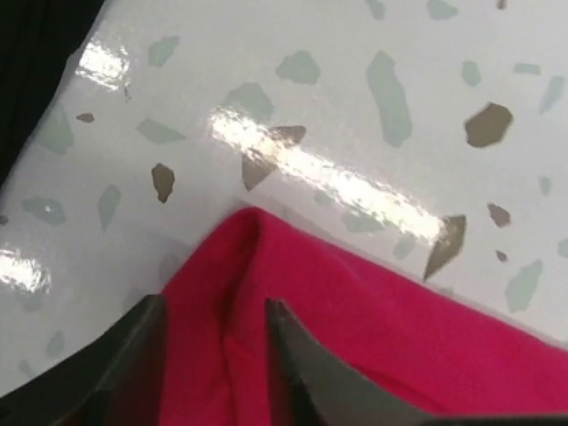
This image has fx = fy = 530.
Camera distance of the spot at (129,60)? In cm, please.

16.3 centimetres

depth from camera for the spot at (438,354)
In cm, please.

19.1 centimetres

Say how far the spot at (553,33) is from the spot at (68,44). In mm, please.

165 millimetres

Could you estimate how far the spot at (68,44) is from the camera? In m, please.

0.151 metres

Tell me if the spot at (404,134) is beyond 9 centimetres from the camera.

yes

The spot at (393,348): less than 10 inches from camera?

yes

